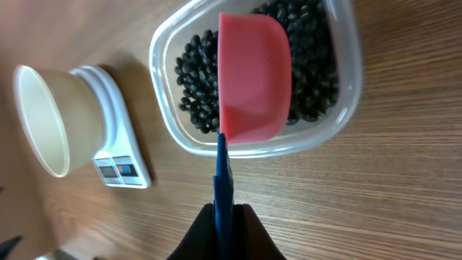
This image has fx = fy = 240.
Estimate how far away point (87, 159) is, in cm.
35.0
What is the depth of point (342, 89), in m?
0.13
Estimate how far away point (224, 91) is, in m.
0.13
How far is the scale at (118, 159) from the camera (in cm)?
40.6
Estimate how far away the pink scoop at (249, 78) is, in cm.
13.5
